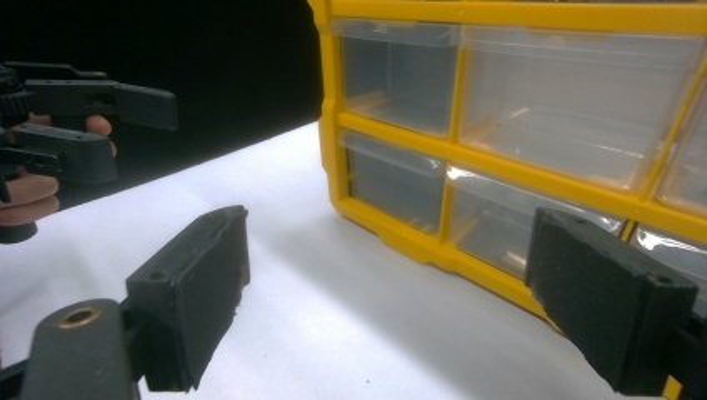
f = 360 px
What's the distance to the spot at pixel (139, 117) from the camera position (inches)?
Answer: 9.6 in
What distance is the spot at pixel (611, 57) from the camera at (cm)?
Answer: 17.7 cm
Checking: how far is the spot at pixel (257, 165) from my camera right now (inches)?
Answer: 20.6 in
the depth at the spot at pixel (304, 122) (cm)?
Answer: 65.0 cm
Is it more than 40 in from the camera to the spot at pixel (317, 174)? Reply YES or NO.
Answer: NO
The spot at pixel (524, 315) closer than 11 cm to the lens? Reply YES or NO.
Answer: NO
